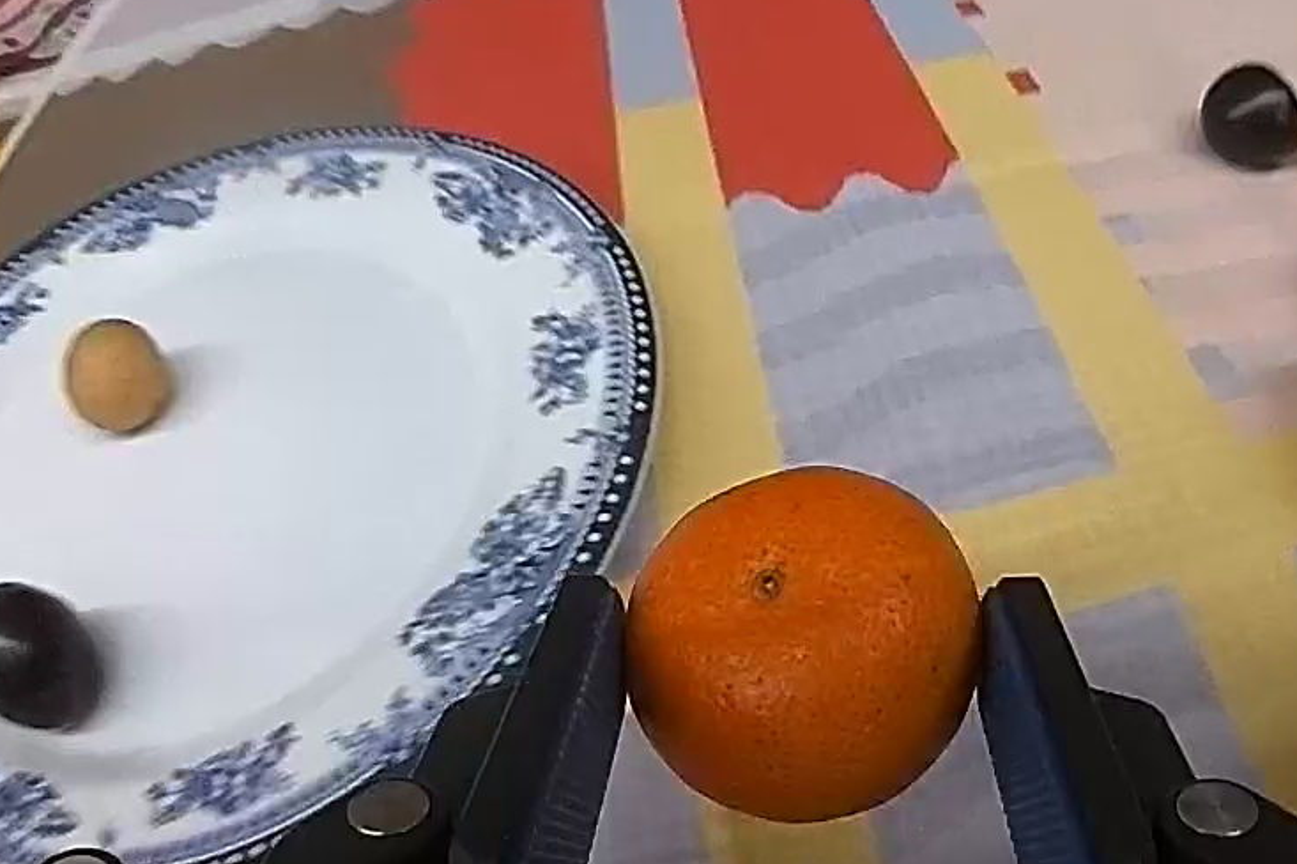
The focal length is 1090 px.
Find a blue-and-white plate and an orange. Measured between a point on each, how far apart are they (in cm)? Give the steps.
Blue-and-white plate: pixel (404, 335), depth ~ 23.1 cm
Orange: pixel (807, 615), depth ~ 10.0 cm
Difference across the image ~ 9.2 cm
Depth difference = 23.1 - 10.0 = 13.1 cm
Straight-line distance = sqrt(difference across the image**2 + depth difference**2) = sqrt(9.2**2 + 13.1**2) = 16.0 cm
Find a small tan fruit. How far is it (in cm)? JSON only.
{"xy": [119, 383], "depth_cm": 20.6}
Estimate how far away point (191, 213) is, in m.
0.27
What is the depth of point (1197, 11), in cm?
32.8
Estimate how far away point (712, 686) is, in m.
0.10
